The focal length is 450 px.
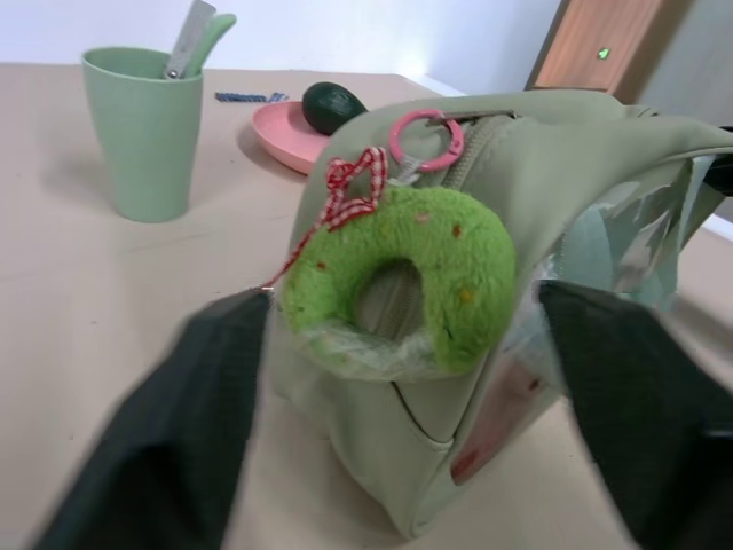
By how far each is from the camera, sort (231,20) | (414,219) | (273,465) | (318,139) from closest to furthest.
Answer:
(414,219) < (273,465) < (231,20) < (318,139)

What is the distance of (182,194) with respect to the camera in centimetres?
33.9

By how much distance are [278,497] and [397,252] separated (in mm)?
135

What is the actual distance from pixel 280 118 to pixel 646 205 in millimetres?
445

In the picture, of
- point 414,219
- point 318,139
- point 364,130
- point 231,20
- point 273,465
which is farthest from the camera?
point 318,139

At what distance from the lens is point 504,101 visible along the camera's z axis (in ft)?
0.512

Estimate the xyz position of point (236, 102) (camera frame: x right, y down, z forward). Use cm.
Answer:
(-17.3, -23.0, 59.8)

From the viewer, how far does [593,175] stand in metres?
0.129

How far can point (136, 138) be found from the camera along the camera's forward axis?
0.961 feet

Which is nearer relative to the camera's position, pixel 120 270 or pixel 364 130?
pixel 364 130

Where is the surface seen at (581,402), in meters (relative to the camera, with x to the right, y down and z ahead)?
(0.041, 0.024, 0.085)

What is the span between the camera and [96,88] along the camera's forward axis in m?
0.275

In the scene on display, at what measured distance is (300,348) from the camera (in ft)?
0.442

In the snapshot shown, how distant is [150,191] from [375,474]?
0.844 feet

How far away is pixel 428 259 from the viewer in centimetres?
11.4

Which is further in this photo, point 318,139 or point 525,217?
point 318,139

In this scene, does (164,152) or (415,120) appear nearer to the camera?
(415,120)

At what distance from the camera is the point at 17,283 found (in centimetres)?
26.1

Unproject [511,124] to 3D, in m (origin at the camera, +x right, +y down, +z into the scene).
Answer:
(0.044, -0.046, 0.138)

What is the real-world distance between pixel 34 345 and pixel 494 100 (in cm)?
24.6

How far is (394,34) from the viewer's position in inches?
33.94

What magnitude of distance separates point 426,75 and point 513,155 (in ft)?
3.071

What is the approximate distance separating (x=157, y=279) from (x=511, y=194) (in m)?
0.242
